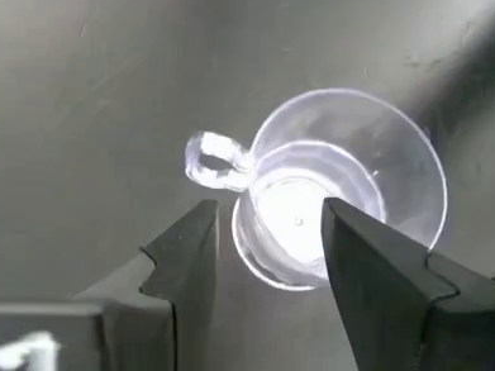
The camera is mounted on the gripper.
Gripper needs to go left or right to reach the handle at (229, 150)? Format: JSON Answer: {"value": "left"}
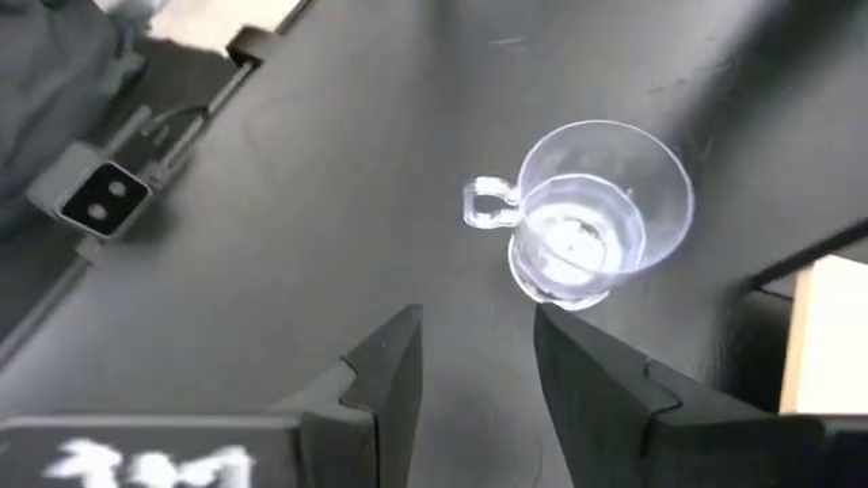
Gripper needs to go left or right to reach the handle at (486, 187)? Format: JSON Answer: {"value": "right"}
